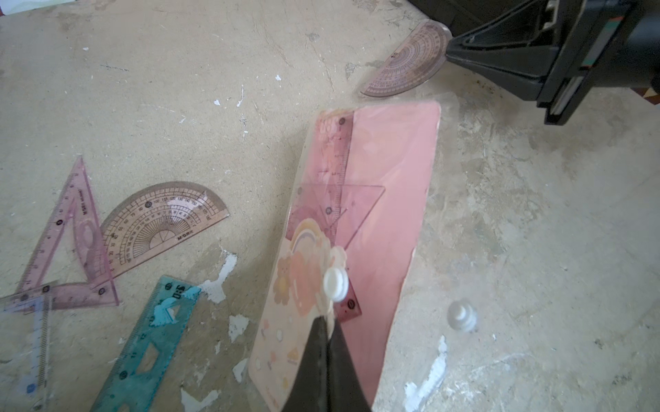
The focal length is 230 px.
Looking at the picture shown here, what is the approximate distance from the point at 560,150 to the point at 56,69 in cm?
53.7

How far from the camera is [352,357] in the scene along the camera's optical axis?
99mm

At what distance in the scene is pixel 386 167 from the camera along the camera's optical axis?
0.109 m

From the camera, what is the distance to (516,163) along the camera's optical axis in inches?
9.32

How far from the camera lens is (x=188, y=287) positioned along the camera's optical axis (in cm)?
16.3

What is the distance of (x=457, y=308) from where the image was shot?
17.3 centimetres

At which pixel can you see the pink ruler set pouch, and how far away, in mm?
(386, 214), 105 mm

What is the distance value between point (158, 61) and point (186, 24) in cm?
7.0

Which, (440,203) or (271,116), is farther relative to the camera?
(271,116)

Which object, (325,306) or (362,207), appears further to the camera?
(362,207)

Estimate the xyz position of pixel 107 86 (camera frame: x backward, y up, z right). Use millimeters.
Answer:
(-234, 111, -224)

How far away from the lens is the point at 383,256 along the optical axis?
10.3 centimetres

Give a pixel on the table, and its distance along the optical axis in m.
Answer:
(536, 250), 0.198 m

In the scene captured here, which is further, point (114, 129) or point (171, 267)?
point (114, 129)

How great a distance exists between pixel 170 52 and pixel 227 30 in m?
0.073

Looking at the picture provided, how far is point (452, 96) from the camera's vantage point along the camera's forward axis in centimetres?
27.1

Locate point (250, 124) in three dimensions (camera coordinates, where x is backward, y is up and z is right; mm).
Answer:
(-228, 73, -77)

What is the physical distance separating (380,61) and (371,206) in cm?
24.7

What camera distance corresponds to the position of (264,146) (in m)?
0.219
